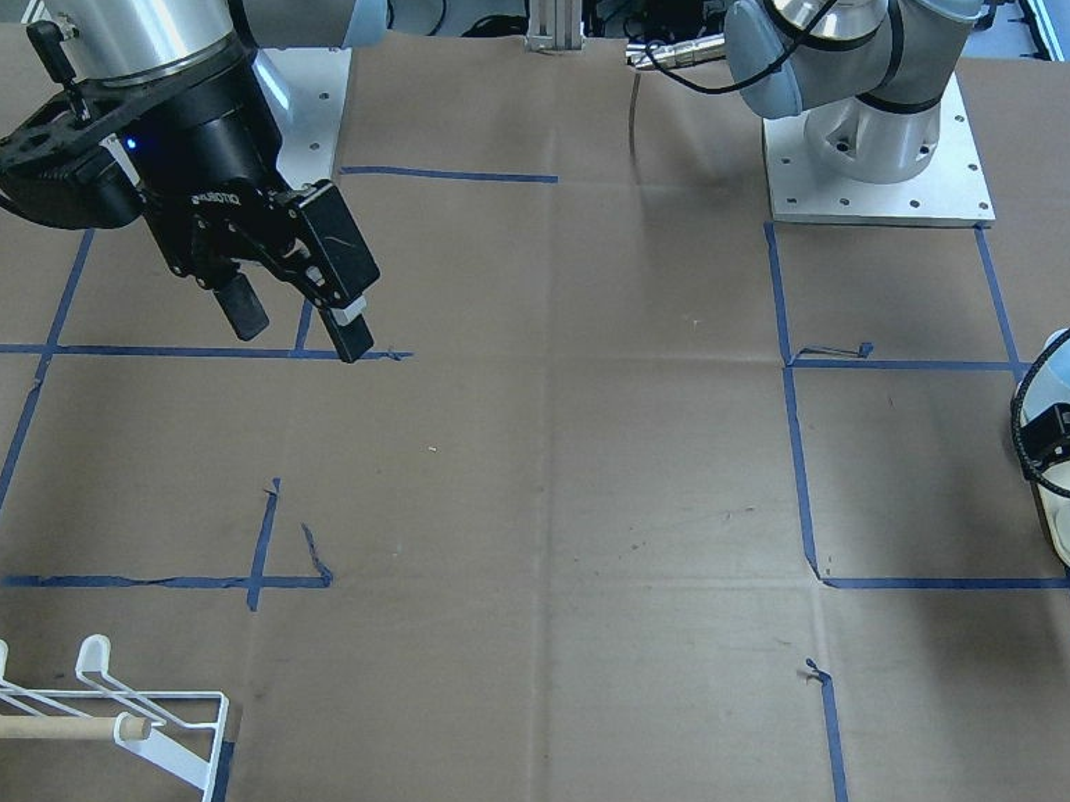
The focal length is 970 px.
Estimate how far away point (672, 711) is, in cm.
80.3
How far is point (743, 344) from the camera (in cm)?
99.2
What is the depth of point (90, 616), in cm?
82.2
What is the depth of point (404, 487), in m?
0.895
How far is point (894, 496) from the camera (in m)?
0.912
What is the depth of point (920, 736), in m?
0.803
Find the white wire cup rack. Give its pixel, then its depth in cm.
(93, 774), 75.7 cm
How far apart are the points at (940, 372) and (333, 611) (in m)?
0.632
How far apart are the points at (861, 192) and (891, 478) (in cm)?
35.8
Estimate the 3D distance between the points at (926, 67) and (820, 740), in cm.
66.4
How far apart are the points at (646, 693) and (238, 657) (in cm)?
34.2
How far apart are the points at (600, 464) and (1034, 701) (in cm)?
43.2
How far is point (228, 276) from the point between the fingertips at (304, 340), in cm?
6.0
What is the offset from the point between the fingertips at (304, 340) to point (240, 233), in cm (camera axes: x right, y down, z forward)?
-0.9, -4.9, -7.6
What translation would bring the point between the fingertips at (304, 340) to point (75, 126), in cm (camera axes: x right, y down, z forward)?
-5.5, -8.2, -14.8
